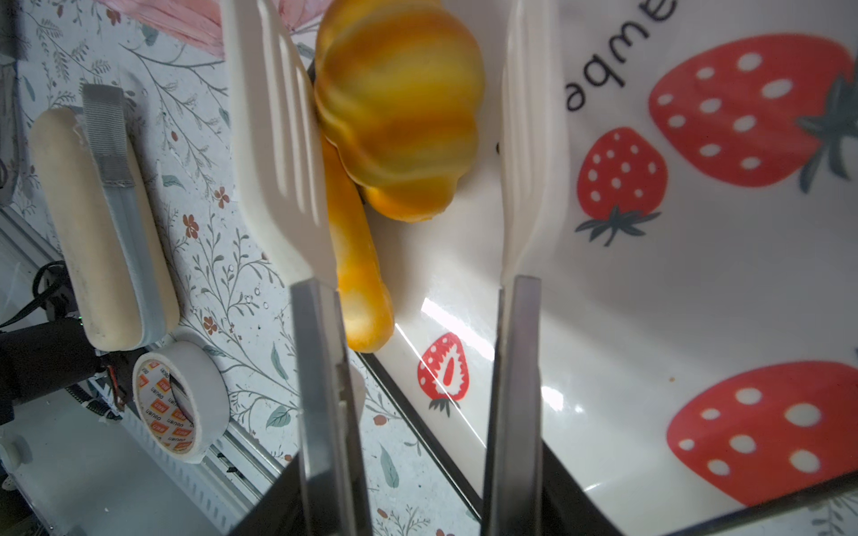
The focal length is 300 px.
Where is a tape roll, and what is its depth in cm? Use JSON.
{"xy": [174, 363], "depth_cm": 24.1}
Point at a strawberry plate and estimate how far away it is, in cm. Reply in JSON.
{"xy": [698, 337], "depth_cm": 12.3}
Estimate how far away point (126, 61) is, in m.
0.235
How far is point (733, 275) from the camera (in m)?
0.115
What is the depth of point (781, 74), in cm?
10.2
